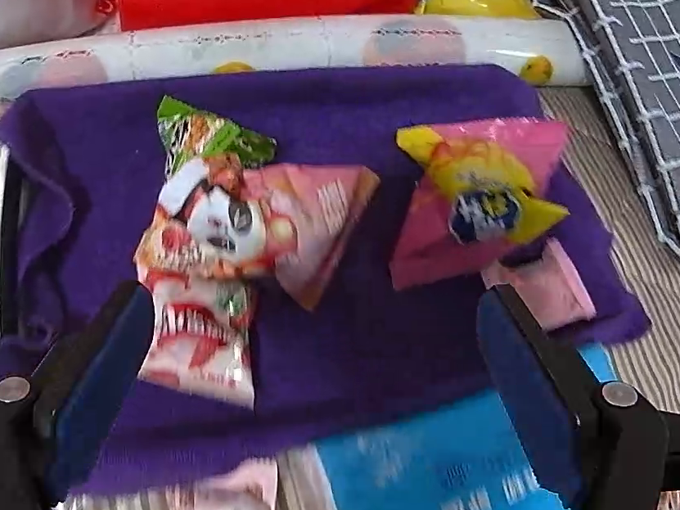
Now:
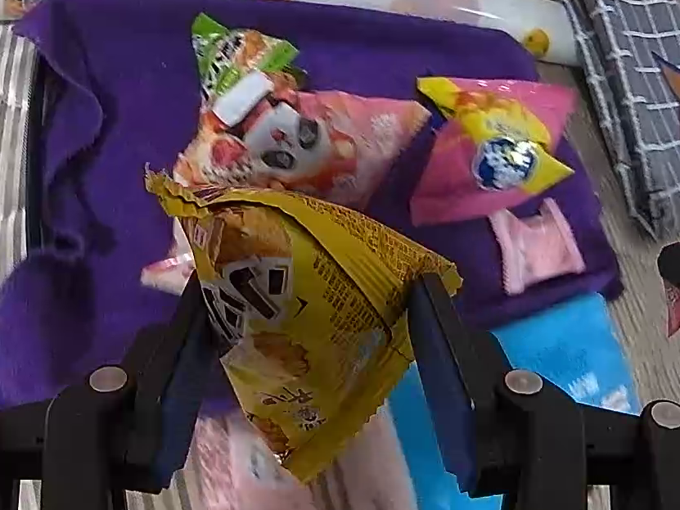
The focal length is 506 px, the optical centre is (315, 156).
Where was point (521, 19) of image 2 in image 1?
[517, 47]
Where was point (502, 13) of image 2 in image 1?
[494, 45]
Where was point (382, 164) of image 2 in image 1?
[328, 239]
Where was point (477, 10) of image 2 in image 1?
[463, 47]
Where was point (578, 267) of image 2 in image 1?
[589, 312]
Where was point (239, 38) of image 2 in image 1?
[187, 122]
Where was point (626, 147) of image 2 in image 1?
[647, 167]
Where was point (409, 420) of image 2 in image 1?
[353, 501]
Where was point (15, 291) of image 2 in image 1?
out of view
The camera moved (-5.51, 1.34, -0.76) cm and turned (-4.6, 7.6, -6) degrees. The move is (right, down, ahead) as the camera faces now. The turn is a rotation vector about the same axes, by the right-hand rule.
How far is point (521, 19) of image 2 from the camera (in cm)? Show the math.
Same point in image 1: (517, 47)
Lens distortion: too large to triangulate
Depth by eye ≈ 38.7 cm
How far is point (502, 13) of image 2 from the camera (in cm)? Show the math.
Same point in image 1: (494, 45)
Lens distortion: too large to triangulate
Depth by eye ≈ 37.7 cm
